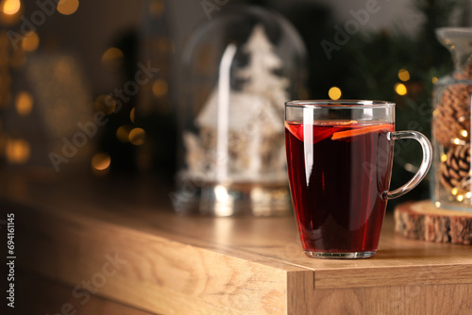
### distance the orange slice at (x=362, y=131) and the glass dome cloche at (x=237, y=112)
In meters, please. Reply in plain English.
Straight-line distance, the orange slice at (x=362, y=131) to the glass dome cloche at (x=237, y=112): 0.333 meters.

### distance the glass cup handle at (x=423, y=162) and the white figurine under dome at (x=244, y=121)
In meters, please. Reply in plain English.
Straight-line distance, the glass cup handle at (x=423, y=162) to the white figurine under dome at (x=244, y=121): 0.321 meters.

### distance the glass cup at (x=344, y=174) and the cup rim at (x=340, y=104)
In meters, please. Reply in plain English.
Straight-line distance, the glass cup at (x=344, y=174) to the cup rim at (x=340, y=104): 0.073 meters.

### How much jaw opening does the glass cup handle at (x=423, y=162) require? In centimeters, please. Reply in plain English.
The estimated width of the glass cup handle at (x=423, y=162) is 3.8 centimeters.

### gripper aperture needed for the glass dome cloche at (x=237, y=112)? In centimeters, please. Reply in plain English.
The real-world width of the glass dome cloche at (x=237, y=112) is close to 10.8 centimeters.

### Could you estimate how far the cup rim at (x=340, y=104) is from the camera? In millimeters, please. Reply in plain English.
From the lens, the cup rim at (x=340, y=104) is about 867 millimeters away.

